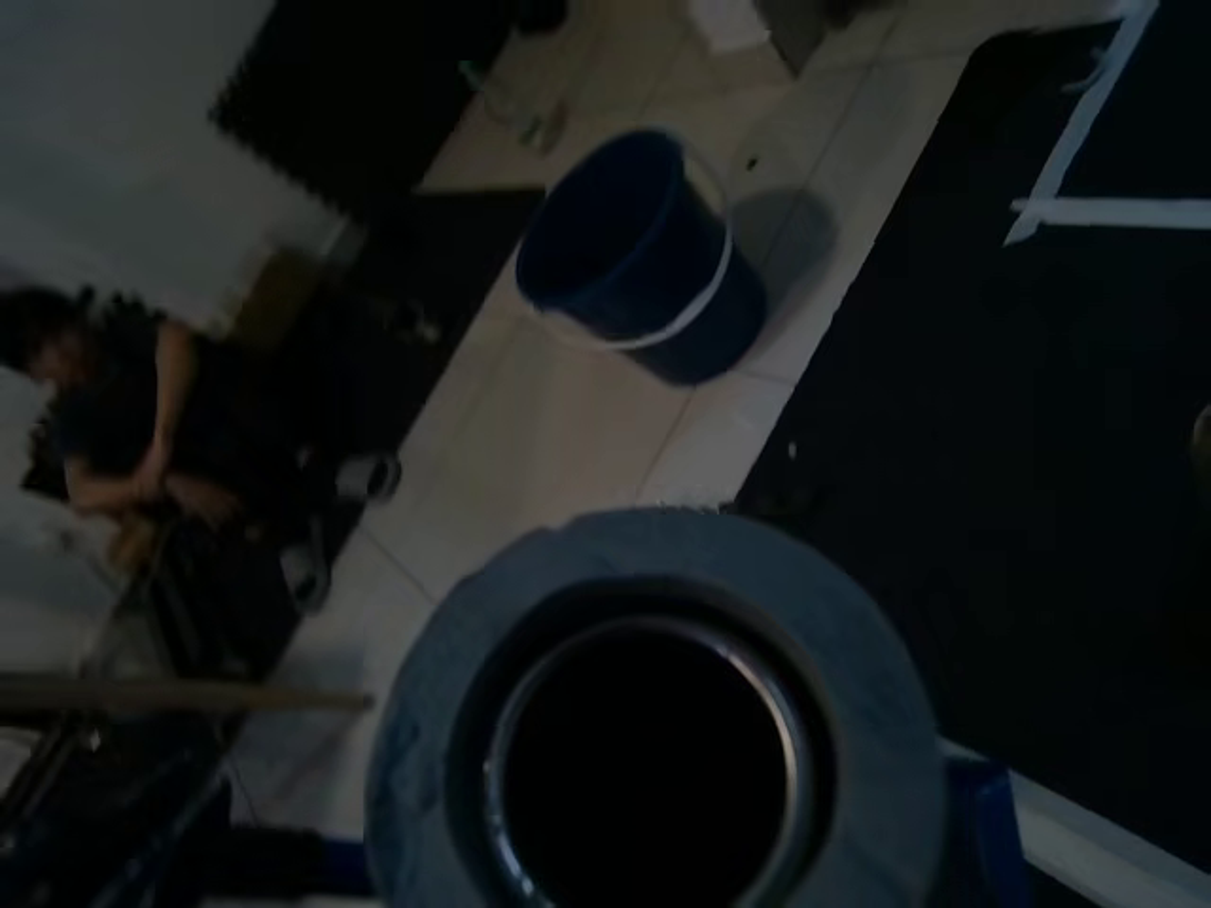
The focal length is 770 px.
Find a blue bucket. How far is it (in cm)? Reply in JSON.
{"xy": [678, 316], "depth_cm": 89.9}
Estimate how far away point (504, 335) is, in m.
1.379
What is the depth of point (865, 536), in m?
0.755
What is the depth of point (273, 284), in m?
1.783
